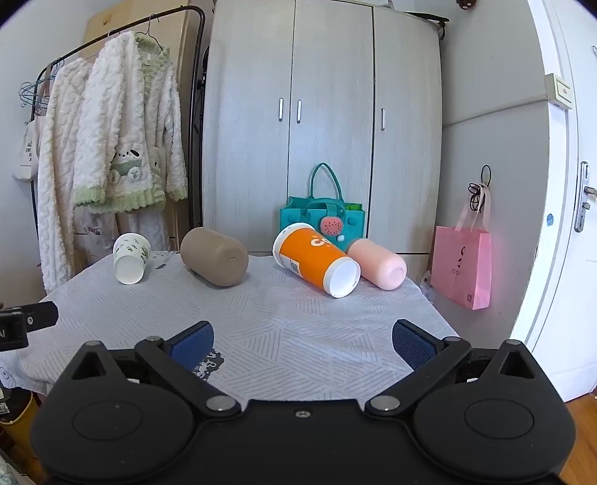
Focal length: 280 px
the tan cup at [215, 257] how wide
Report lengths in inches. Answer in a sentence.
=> To fit around the tan cup at [215, 257], the fingers should spread 2.8 in.
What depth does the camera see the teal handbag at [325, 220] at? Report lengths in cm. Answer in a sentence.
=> The teal handbag at [325, 220] is at a depth of 93.1 cm.
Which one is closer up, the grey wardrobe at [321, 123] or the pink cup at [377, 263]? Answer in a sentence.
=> Of the grey wardrobe at [321, 123] and the pink cup at [377, 263], nearest the camera position is the pink cup.
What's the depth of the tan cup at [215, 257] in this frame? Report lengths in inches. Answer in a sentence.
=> The distance from the camera to the tan cup at [215, 257] is 14.9 in.
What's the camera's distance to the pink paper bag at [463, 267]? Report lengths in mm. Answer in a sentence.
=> The distance between the lens and the pink paper bag at [463, 267] is 869 mm.
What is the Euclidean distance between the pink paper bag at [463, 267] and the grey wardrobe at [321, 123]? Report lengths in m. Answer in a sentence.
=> The pink paper bag at [463, 267] and the grey wardrobe at [321, 123] sit about 0.777 m from each other.
